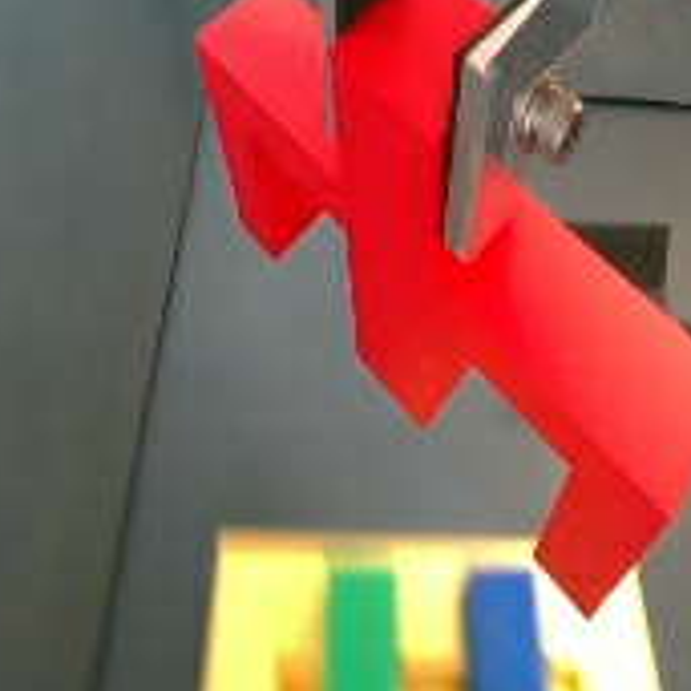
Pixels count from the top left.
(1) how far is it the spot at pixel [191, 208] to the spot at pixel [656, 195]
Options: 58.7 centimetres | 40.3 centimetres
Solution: 40.3 centimetres
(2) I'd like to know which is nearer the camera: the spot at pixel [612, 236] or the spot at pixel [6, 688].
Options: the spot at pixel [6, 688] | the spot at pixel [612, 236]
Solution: the spot at pixel [6, 688]
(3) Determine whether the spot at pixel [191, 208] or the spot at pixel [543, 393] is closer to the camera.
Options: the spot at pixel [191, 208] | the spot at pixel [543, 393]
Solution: the spot at pixel [543, 393]
